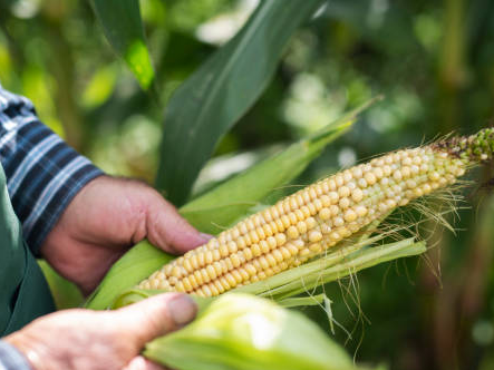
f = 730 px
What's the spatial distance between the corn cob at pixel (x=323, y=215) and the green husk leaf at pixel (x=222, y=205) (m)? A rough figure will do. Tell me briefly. The distance is about 0.09m.
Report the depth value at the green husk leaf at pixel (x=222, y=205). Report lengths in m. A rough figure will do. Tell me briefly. About 0.46m from the camera.
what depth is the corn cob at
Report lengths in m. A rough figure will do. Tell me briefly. Roughly 0.39m.
